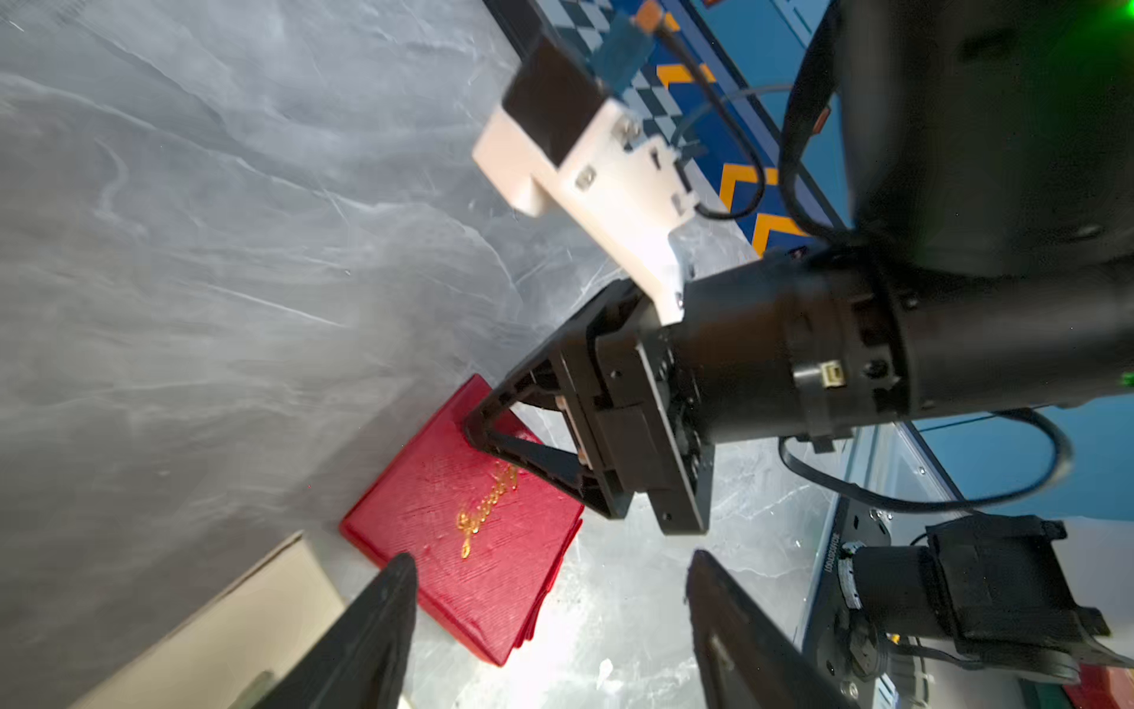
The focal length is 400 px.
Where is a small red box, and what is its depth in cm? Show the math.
Position in the image: (486, 572)
Endpoints: (403, 448), (552, 584)
Size in the image = √((552 - 403)² + (584 - 448)²) = 202 px
Actual size ≈ 9.0 cm
Depth = focal length × actual size / size in the image = 400 × 9.0 / 202 = 17.8 cm
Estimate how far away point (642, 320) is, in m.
0.119
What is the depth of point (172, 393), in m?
0.166
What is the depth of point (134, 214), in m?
0.182
